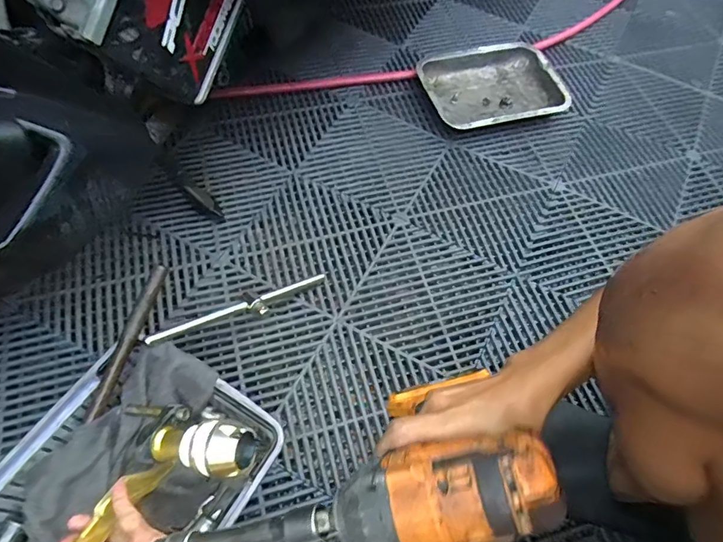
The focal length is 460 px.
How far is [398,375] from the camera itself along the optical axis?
1.977 ft

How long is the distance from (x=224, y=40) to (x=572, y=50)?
759 millimetres

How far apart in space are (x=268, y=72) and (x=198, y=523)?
770mm

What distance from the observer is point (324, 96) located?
870 mm

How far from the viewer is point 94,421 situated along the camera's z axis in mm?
494

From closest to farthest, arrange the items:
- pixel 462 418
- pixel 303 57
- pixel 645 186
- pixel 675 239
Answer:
pixel 675 239, pixel 462 418, pixel 645 186, pixel 303 57

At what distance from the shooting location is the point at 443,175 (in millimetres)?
778

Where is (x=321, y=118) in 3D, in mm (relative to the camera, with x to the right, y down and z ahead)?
(-71, -276, 843)

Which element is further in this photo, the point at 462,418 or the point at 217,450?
the point at 217,450

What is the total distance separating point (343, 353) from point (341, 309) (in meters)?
0.06

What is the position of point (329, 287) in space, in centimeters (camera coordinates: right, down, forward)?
(-4.6, 2.5, 67.0)

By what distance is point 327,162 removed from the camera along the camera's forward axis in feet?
2.60

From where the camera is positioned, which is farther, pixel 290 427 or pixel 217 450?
pixel 290 427

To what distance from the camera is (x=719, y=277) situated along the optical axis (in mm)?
165

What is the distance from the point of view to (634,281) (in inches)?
7.95

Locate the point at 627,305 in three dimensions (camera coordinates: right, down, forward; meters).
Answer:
(0.121, 0.016, 0.202)

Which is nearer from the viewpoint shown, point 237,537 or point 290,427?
point 237,537

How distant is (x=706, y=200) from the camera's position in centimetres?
75.7

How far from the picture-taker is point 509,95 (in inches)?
34.20

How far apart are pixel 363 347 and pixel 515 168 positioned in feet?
1.38

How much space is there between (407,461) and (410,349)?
353 mm

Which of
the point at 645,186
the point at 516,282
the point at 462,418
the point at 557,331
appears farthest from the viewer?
the point at 645,186

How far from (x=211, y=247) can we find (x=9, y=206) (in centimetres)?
39.5
